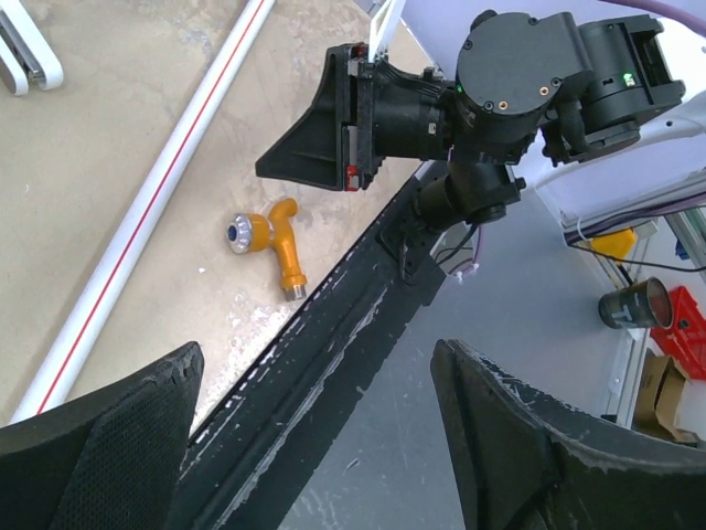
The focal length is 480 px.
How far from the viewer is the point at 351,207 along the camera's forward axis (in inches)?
22.65

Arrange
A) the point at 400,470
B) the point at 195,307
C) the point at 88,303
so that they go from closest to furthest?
1. the point at 88,303
2. the point at 195,307
3. the point at 400,470

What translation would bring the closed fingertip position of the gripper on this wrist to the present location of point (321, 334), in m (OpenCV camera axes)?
(-0.026, 0.046, 0.353)

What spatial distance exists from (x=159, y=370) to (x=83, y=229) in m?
0.337

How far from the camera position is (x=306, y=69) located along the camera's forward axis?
1.924ft

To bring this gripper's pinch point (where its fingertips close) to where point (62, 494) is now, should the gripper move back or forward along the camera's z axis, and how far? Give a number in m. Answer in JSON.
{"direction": "back", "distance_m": 0.076}

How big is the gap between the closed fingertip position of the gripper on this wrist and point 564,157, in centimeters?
26.0

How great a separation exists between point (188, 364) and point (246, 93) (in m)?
0.458

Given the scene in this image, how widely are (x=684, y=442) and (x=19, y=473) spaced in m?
2.705

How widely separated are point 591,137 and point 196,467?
393 mm

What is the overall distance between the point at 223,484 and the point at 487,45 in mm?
386

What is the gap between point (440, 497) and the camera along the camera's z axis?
21.10 inches

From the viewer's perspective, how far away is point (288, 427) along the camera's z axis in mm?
447

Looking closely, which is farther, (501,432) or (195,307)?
(195,307)

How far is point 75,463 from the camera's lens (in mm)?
75

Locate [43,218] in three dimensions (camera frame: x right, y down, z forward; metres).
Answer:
(-0.248, -0.037, 0.376)

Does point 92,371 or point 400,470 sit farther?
point 400,470

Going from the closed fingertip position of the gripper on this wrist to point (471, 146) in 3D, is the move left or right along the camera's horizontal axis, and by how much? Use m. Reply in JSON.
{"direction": "right", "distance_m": 0.087}

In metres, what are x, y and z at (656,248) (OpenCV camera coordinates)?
(0.733, -0.038, 1.136)

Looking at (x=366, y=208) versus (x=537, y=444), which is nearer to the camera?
(x=537, y=444)

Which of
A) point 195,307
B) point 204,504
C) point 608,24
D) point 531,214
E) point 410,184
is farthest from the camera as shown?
point 531,214

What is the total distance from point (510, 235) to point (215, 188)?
0.473 meters

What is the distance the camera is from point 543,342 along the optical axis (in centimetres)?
72.8

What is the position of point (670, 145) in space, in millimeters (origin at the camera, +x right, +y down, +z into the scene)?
(470, -177, 698)

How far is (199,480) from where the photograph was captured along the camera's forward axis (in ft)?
1.289

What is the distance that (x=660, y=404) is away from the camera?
2.395 m

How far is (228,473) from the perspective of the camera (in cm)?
40.8
